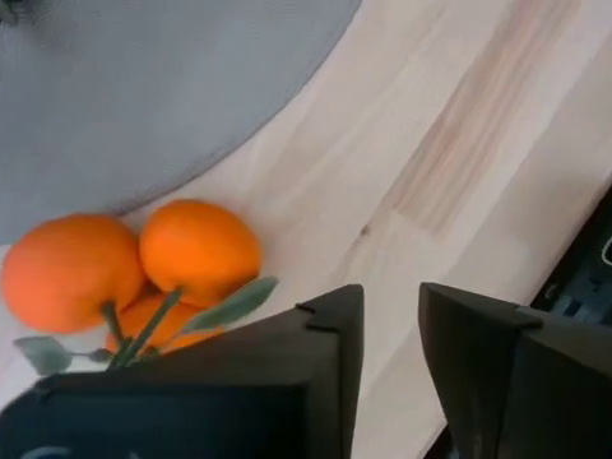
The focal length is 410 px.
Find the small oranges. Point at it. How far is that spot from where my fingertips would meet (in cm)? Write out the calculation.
Where the fingertips would meet: at (388, 305), depth ≈ 11.0 cm
Small oranges: at (131, 273), depth ≈ 14.6 cm
Ahead = object depth - fingertip depth = 14.6 - 11.0 = 3.6 cm
Right of the fingertips ≈ -8.8 cm
Down from the fingertips ≈ -0.5 cm
Distance = √(ahead² + right² + down²) = √(3.6² + (-8.8)² + (-0.5)²) = 9.5 cm
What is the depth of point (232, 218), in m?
0.15
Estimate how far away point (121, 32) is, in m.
0.15
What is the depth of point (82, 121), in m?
0.16
